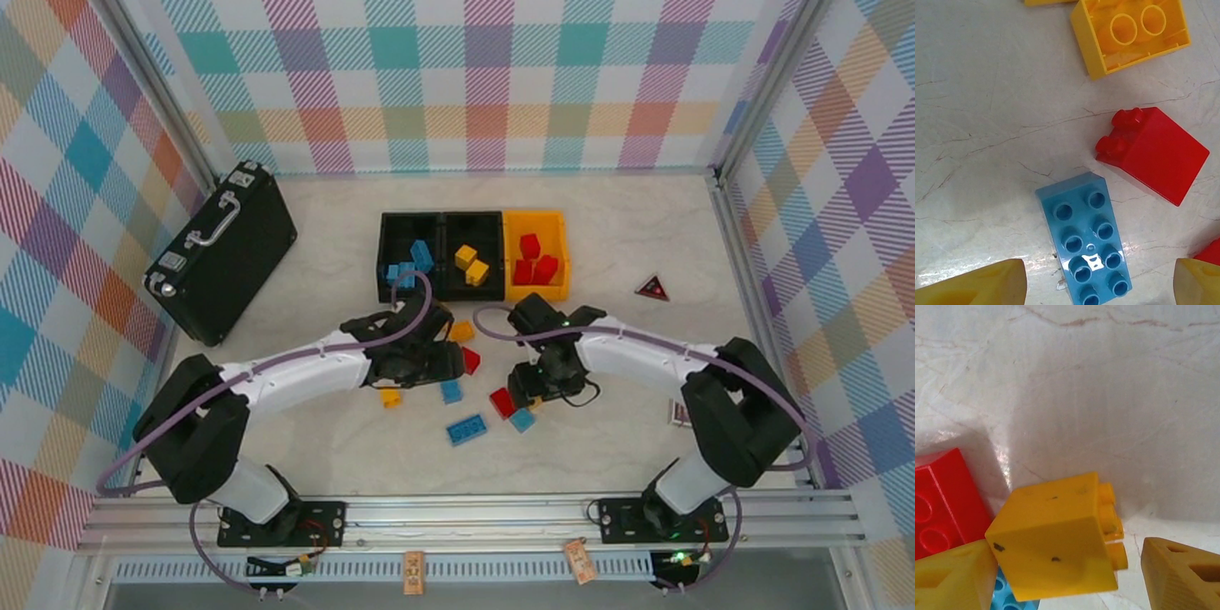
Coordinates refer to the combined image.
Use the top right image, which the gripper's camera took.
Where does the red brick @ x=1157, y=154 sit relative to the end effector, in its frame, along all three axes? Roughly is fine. 26 mm to the right, then 24 mm up, then 46 mm forward
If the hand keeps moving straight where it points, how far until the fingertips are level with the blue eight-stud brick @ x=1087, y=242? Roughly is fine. Roughly 35 mm
